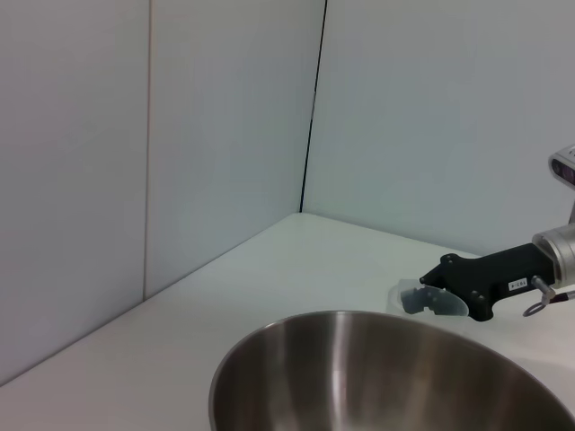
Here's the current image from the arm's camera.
Which lies at a shorter distance from the camera: the spot at <44, 272> or the cup seen at <440, 304>? Reply in plain English.
=> Measured from the camera, the closer of the spot at <44, 272> and the cup seen at <440, 304> is the spot at <44, 272>.
How long would a straight line from the spot at <44, 272> to the cup seen at <440, 304> be? Reply in plain English.
=> The 3D distance between the spot at <44, 272> and the cup seen at <440, 304> comes to 36.5cm.
Distance from camera to the spot at <433, 357>: does it exceed 17cm?
=> Yes.
At what distance from the camera does the spot at <562, 99> appear? Reply in plain English.
=> The spot at <562, 99> sits 72.5cm from the camera.
